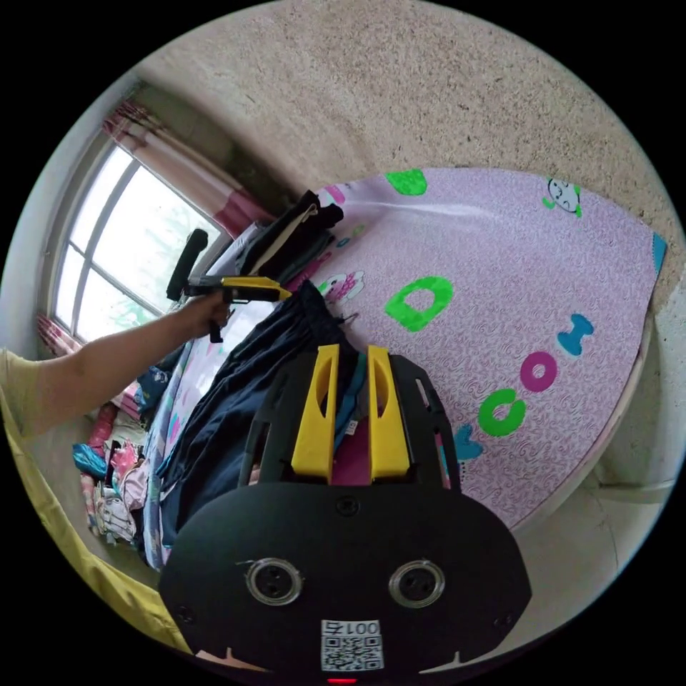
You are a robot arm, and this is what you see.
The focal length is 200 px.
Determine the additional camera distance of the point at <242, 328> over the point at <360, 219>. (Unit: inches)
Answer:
about 5.4 inches
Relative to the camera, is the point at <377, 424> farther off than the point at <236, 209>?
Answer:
no
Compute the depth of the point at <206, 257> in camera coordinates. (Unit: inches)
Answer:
about 63.5 inches
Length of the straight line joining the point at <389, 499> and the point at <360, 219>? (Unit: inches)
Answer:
about 27.9 inches
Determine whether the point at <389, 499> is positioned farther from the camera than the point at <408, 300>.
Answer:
no
